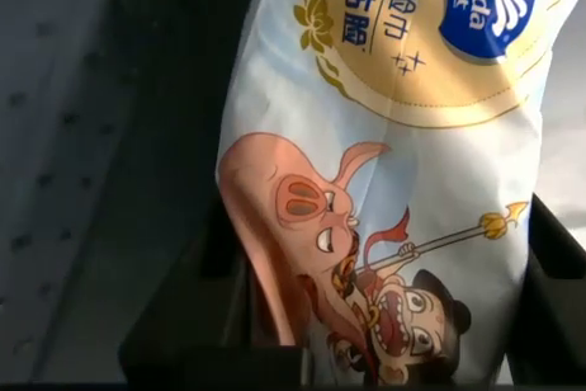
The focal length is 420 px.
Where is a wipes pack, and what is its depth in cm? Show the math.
Pixel: (381, 149)
Endpoints: (228, 96), (535, 177)
Apparent size = sqrt((535 - 228)^2 + (177 - 96)^2) = 318 px
True size: about 7.3 cm
Distance from the camera = focal length * true size / apparent size = 420 * 7.3 / 318 = 9.6 cm
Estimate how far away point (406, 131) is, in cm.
9.1
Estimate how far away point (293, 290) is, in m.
0.095
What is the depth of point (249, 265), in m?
0.100
